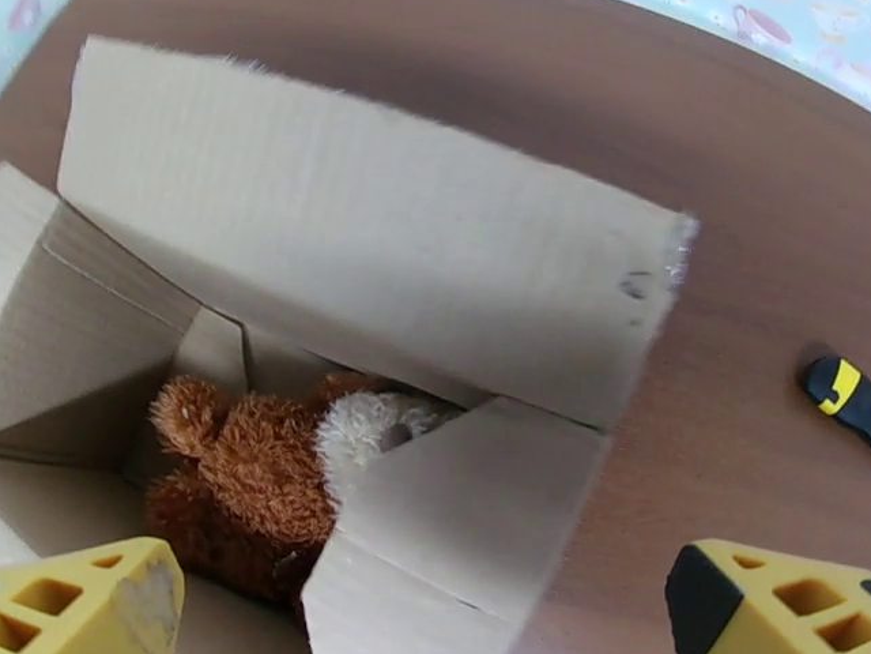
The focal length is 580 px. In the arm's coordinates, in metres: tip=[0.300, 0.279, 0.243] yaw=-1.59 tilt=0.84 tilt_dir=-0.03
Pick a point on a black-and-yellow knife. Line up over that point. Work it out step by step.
Black-and-yellow knife: pixel (832, 380)
Where the gripper would land: (442, 540)
Error right in the image ≈ 0.265 m
Error up in the image ≈ 0.064 m
Image right, in the arm's axes = (cos(yaw), sin(yaw)) = (cos(-1.59), sin(-1.59)) = (-0.019, -1.000)
Image up, in the arm's axes = (-sin(yaw), cos(yaw)) = (1.000, -0.019)
Move = error right × image right + error up × image up = 0.265 × (-0.019, -1.000) + 0.064 × (1.000, -0.019) = (0.059, -0.266) m
Target = tip + move = (0.300, 0.279) + (0.059, -0.266) = (0.359, 0.013) m
Distance to move = √(0.059² + (-0.266)²) = 0.272 m
Lined up before the move (within 0.02 m)? 0.272 ≥ 0.02, so no
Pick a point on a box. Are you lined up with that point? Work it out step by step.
Box: pixel (253, 228)
Where the gripper would land: (442, 540)
Error right in the image ≈ -0.060 m
Error up in the image ≈ 0.095 m
Image right, in the arm's axes = (cos(yaw), sin(yaw)) = (cos(-1.59), sin(-1.59)) = (-0.019, -1.000)
Image up, in the arm's axes = (-sin(yaw), cos(yaw)) = (1.000, -0.019)
Move = error right × image right + error up × image up = -0.060 × (-0.019, -1.000) + 0.095 × (1.000, -0.019) = (0.096, 0.058) m
Target = tip + move = (0.300, 0.279) + (0.096, 0.058) = (0.396, 0.337) m
Distance to move = √(0.096² + 0.058²) = 0.112 m
Lined up (within 0.02 m)? 0.112 ≥ 0.02, so no
